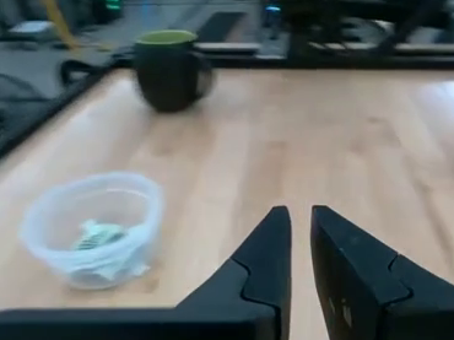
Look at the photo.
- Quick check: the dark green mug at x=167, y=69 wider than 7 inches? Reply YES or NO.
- NO
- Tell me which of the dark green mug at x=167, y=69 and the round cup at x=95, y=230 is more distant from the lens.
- The dark green mug is more distant.
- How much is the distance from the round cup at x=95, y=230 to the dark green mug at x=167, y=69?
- About 26.8 centimetres, straight-line.
